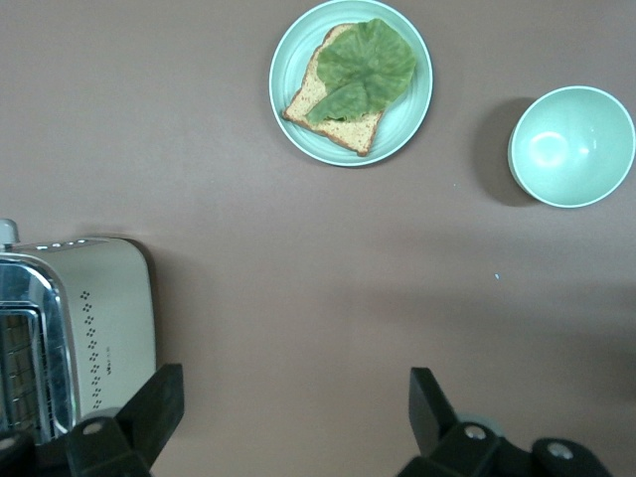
gripper tip distance to the toaster at pixel <78, 322> (mm)	314
